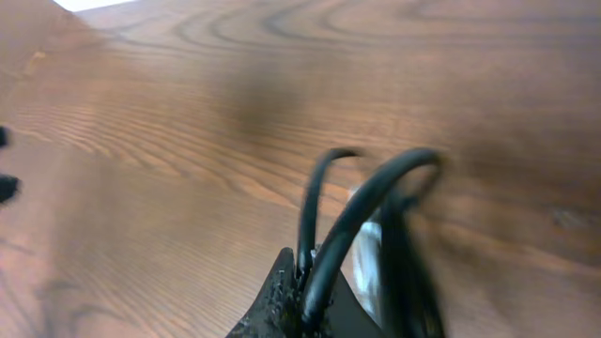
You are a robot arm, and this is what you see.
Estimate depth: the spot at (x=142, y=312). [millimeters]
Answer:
~354 millimeters
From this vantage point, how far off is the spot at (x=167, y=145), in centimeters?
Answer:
~43.8 centimeters
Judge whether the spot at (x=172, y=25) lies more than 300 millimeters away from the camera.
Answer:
Yes
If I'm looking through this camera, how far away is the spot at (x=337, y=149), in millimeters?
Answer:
~319 millimeters
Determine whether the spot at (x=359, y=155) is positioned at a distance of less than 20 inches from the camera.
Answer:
Yes
